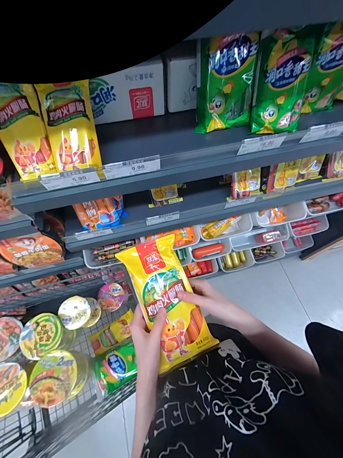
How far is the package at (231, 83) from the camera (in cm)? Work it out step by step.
Edges: (228, 35), (226, 129)
True size ≈ 20.0 cm
Size in the image = √((228 − 226)² + (129 − 35)²) = 94 px
Focal length ≈ 200 px
Depth = focal length × true size ÷ size in the image = 200 × 20.0 ÷ 94 = 42.6 cm
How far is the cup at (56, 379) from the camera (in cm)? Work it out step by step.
Edges: (29, 377), (88, 377)
True size ≈ 19.2 cm
Size in the image = 88 − 29 = 59 px
Depth = focal length × true size ÷ size in the image = 200 × 19.2 ÷ 59 = 65.1 cm
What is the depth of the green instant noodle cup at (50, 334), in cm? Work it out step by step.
Edges: (22, 354), (75, 331)
True size ≈ 20.4 cm
Size in the image = √((75 − 22)² + (354 − 331)²) = 58 px
Depth = focal length × true size ÷ size in the image = 200 × 20.4 ÷ 58 = 70.3 cm
